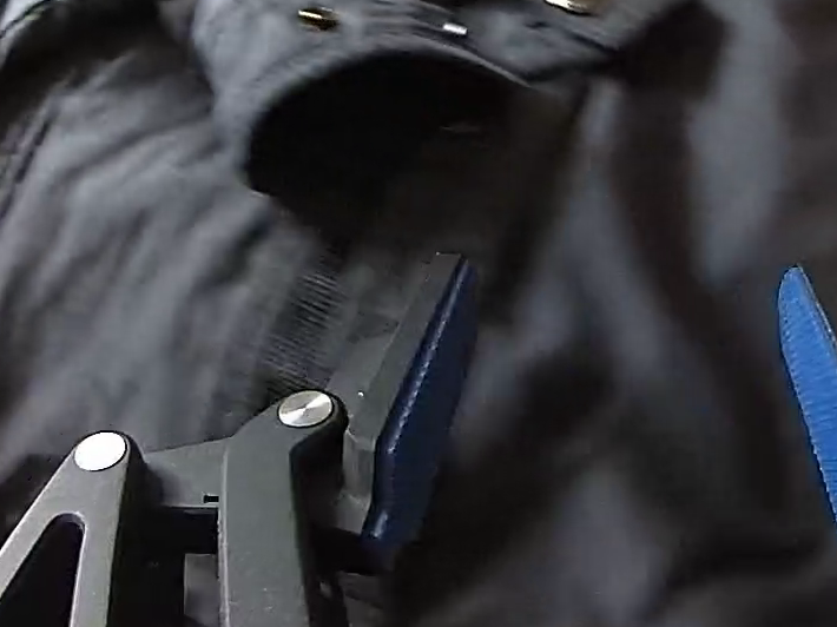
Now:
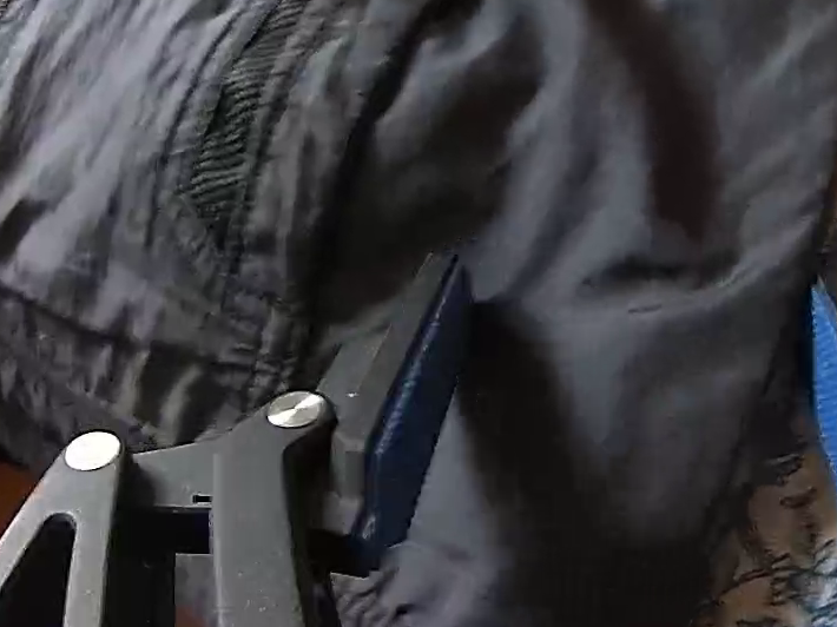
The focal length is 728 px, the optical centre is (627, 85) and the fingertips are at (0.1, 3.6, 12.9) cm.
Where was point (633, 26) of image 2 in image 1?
[697, 304]
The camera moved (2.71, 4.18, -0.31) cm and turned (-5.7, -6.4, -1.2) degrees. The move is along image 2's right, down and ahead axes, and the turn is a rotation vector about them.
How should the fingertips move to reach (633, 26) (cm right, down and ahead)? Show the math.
Match in image 1: (697, 304)
Lens distortion: small
With the camera's turn undone = (697, 304) rotated by (5.7, 6.4, 1.2) degrees = (774, 232)
Disparity in y = 232 − 26 = 206 px
Pixels from centre = 232 − 85 = 147 px
Depth = (focal length × move down − pixels from centre × move ahead) / disparity = (728 × 4.18 − 147 × (-0.31)) / 206 = (3043.04 − (-45.57)) / 206 = 3088.61 / 206 = 15.0 cm
Right of the camera = (x − centre x) × depth / focal length = (633 − 627) × 15.0 / 728 = 0.1 cm
Down from the camera = (y − centre y) × depth / focal length = (26 − 85) × 15.0 / 728 = -1.2 cm
From the fingertips = (right, down, depth) − fingertips = (0.1, -1.2, 15.0) − (0.1, 3.6, 12.9) = (0.0, -4.8, 2.1) cm
Between the fingers? no
